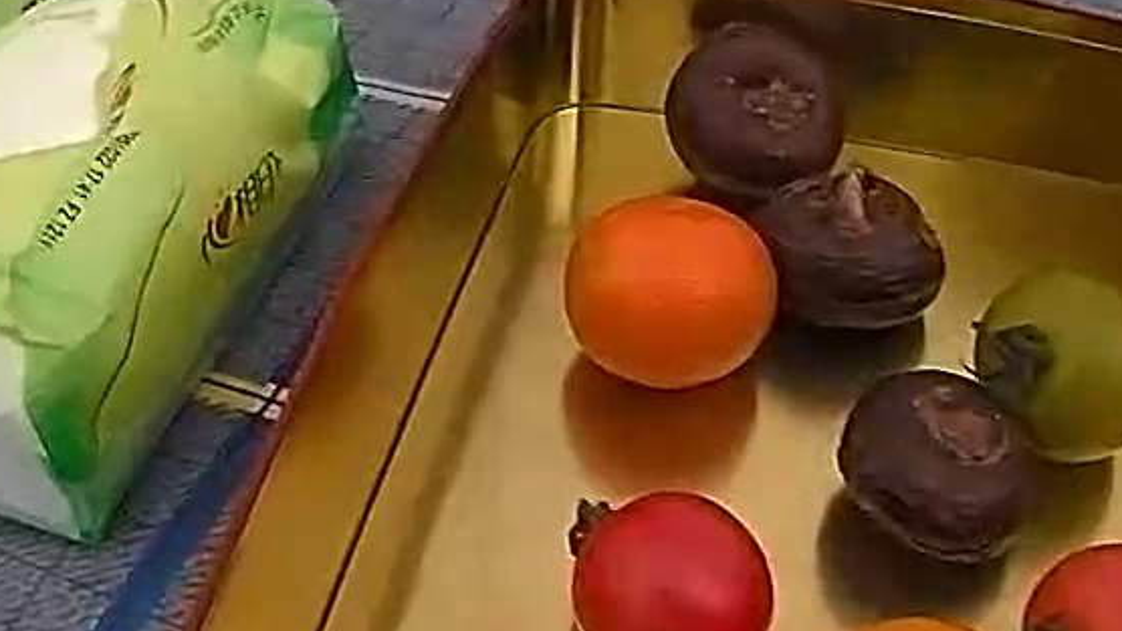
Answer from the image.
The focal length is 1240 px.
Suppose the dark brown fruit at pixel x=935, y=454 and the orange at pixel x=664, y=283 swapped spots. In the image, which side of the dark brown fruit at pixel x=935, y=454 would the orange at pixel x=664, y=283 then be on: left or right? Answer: right
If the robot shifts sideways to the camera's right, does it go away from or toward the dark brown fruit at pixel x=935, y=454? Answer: toward
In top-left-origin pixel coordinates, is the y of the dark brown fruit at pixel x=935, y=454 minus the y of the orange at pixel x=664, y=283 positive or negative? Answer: positive
